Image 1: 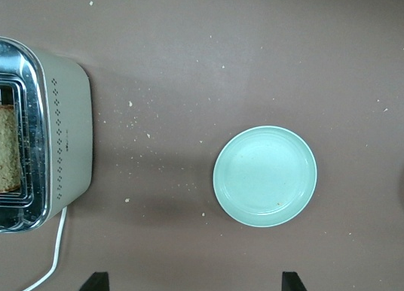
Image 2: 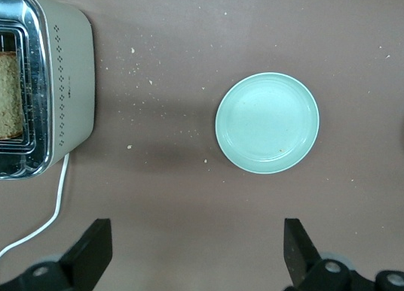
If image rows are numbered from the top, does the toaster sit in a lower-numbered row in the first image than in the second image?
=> No.
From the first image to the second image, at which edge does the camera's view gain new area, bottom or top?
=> Bottom.
